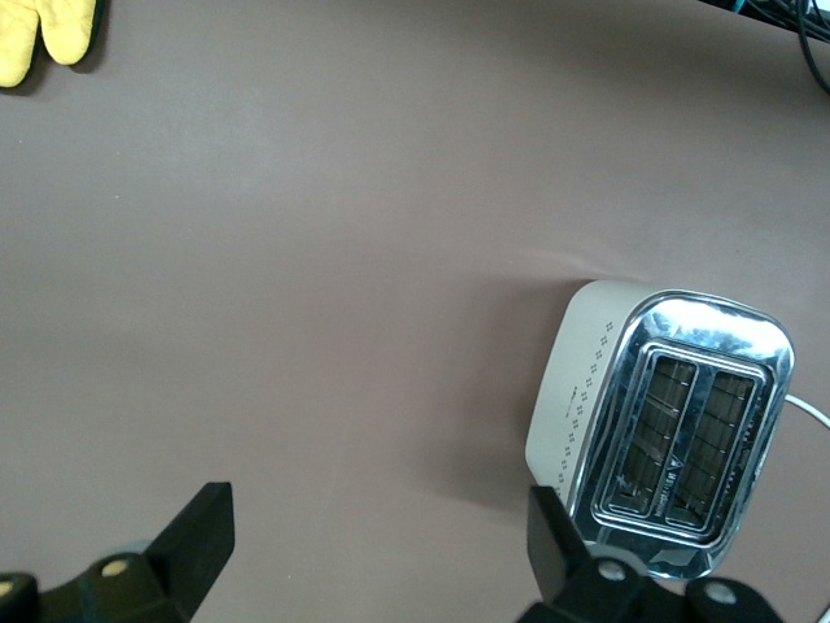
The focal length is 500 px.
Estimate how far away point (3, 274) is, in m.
0.563
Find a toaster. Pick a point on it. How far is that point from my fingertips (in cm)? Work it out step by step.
Where the fingertips would meet: pixel (385, 496), depth ~ 16.4 cm
Toaster: pixel (667, 382), depth ~ 42.8 cm
Forward = object depth - fingertip depth = 42.8 - 16.4 = 26.4 cm
Right of the fingertips ~ 22.4 cm
Down from the fingertips ~ -0.1 cm
Total distance = sqrt(forward**2 + right**2 + down**2) = sqrt(26.4**2 + 22.4**2 + (-0.1)**2) = 34.6 cm
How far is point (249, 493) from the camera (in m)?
0.602
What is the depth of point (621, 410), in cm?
41.6
